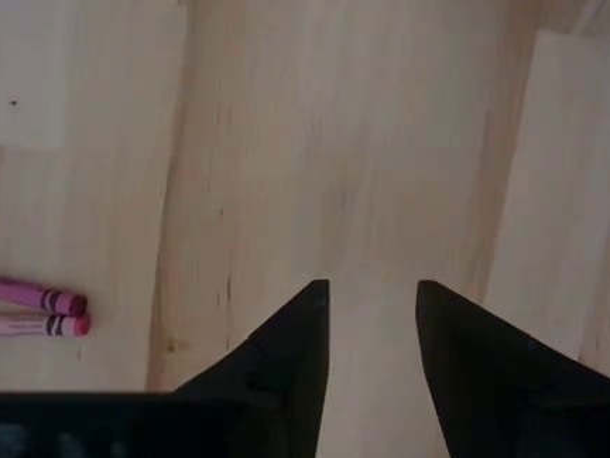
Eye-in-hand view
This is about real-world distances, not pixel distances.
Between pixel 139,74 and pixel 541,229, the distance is 176 millimeters.
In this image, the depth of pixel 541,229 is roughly 184 millimeters.
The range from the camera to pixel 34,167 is 195 millimeters.
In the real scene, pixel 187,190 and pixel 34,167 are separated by 63 millimeters, point to point.
